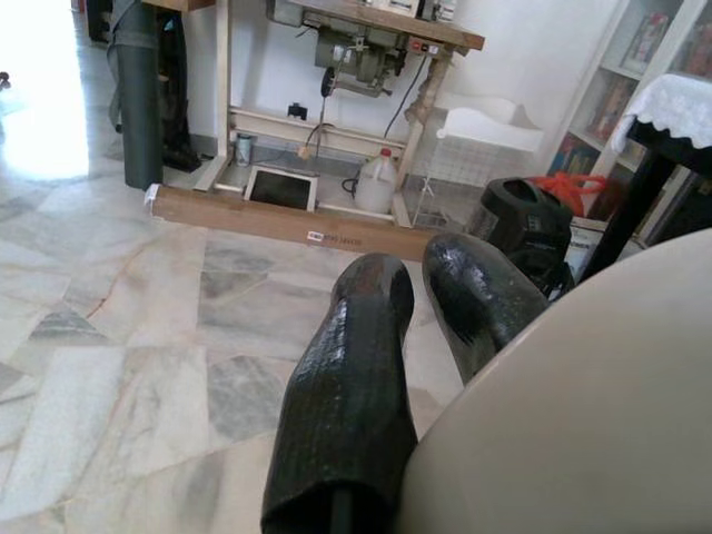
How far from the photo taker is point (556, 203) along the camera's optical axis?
121.6 cm

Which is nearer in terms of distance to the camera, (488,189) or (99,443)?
(99,443)

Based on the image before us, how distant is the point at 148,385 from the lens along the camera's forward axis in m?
0.92

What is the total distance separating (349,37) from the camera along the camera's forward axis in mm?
1530

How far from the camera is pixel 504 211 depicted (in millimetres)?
1165

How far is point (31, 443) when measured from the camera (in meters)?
0.78

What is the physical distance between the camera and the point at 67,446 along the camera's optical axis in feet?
2.58

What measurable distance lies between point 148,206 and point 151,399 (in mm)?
744

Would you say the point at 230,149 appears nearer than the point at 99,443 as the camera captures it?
No

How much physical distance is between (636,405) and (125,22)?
1.61m

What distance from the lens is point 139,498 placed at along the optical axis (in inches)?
29.18

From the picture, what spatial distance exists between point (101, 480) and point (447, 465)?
87.6cm

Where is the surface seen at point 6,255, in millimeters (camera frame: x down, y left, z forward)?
(-11, 897, 1150)

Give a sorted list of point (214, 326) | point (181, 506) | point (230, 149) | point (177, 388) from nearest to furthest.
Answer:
point (181, 506) < point (177, 388) < point (214, 326) < point (230, 149)

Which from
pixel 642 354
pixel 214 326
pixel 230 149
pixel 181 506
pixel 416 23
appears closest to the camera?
pixel 642 354

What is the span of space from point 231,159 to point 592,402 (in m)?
1.97

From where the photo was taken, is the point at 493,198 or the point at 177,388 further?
the point at 493,198

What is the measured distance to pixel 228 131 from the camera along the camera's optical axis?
5.721 ft

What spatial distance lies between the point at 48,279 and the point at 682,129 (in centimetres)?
149.0

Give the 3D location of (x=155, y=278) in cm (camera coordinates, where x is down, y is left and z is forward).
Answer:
(5.0, 53.8, 120.1)

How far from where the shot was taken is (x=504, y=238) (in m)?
1.15

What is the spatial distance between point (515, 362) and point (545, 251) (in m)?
1.12

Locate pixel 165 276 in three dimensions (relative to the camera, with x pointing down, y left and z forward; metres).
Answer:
(0.045, 0.519, 1.219)
